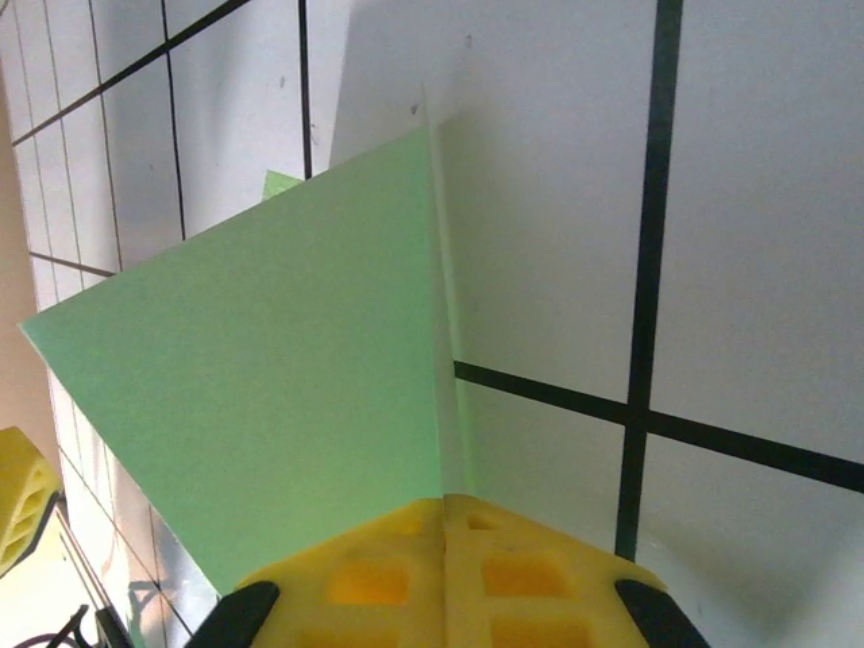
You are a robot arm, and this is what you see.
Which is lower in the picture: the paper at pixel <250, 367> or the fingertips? The fingertips.
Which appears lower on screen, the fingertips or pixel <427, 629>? Pixel <427, 629>.
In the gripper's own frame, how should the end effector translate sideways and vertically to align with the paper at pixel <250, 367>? 0.035 metres to the left, 0.023 metres up.
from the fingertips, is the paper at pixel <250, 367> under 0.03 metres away No.
